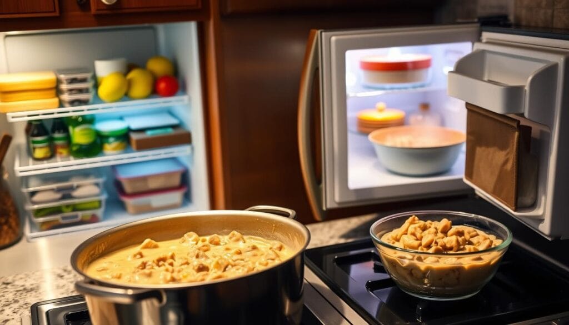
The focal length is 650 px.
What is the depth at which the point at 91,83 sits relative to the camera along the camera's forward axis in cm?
178

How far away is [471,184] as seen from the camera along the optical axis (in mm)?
1431

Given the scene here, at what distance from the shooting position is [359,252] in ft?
4.74

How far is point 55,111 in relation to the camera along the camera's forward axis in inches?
66.6

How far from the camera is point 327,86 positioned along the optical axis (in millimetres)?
1487

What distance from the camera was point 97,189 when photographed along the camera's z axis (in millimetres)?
1883

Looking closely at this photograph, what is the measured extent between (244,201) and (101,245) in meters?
0.62

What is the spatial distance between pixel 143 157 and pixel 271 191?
0.39 metres

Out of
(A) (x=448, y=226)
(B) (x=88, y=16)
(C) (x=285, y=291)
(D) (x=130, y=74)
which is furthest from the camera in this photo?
(D) (x=130, y=74)

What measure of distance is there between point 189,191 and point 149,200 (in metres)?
0.14

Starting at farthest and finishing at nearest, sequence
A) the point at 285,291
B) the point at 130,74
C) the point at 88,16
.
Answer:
the point at 130,74 → the point at 88,16 → the point at 285,291

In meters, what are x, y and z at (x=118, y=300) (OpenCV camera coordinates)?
(-0.23, 0.19, 0.91)

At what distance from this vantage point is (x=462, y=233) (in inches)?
48.1

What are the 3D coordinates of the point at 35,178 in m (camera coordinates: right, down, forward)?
(-0.73, 0.05, 1.91)

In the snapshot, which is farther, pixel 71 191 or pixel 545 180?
pixel 71 191

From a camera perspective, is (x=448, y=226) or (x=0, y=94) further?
(x=0, y=94)

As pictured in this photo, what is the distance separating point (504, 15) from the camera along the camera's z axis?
1.61 metres

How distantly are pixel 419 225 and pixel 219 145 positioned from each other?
0.61m

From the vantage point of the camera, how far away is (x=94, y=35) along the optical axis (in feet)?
6.34

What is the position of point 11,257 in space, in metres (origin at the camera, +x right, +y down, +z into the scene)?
(-0.69, 0.24, 1.65)

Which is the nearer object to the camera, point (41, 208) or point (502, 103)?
point (502, 103)

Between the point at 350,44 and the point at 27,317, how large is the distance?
876 millimetres

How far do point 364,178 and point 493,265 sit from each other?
1.79ft
